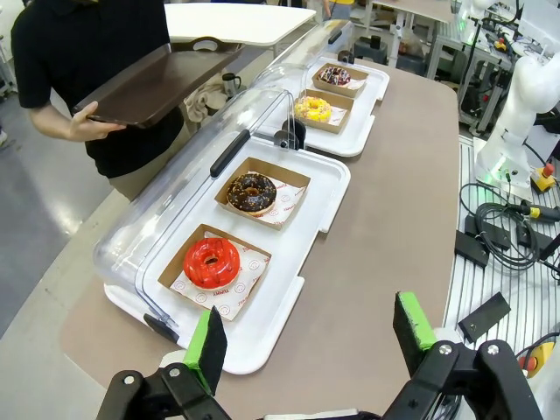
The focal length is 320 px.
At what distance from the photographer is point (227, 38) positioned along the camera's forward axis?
46.77 inches

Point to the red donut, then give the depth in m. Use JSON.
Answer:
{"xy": [210, 262], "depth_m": 0.500}

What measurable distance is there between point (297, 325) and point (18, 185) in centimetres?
248.9

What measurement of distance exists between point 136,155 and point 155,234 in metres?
0.515

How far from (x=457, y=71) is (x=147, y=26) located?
2.854 m

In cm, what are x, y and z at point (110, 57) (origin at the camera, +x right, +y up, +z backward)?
(-37.3, 34.8, -57.4)

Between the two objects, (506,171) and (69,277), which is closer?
(506,171)

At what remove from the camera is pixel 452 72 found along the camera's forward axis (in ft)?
8.192

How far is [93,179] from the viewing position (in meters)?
1.883

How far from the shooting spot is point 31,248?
1533mm

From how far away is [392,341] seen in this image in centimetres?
44.7

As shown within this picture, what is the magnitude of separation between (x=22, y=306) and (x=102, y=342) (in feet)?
4.824

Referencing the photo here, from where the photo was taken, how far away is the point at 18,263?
146.0 centimetres

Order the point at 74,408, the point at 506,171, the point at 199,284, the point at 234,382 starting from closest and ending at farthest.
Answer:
the point at 234,382, the point at 199,284, the point at 506,171, the point at 74,408

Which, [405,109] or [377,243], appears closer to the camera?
[377,243]

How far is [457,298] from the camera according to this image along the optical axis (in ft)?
2.088

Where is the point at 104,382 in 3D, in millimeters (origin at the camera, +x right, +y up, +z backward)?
(-272, -263, -392)

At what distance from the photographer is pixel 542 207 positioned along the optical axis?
740 millimetres
